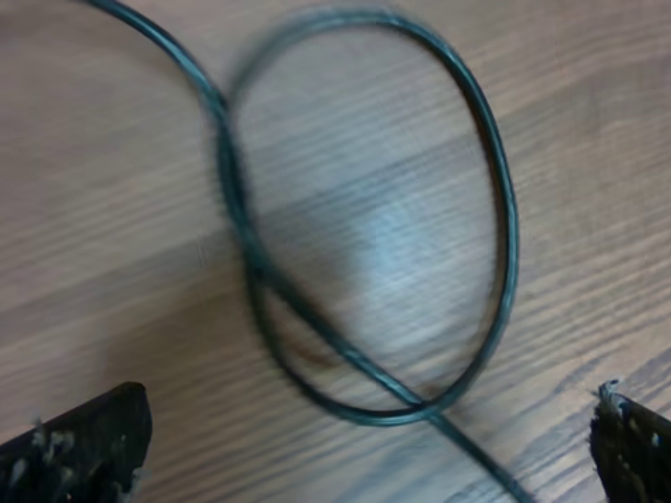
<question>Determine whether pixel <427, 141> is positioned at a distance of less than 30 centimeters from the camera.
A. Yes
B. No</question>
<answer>A</answer>
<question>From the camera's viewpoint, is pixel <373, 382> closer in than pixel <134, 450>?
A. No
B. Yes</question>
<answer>A</answer>
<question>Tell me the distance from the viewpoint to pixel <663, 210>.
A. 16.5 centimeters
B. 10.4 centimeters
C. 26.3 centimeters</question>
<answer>A</answer>
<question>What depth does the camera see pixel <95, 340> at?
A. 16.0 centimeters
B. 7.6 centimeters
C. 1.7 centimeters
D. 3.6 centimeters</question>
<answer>A</answer>
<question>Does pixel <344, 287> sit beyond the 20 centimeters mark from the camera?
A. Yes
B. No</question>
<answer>B</answer>
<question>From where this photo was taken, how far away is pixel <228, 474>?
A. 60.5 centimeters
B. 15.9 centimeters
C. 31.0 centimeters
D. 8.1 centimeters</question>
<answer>B</answer>
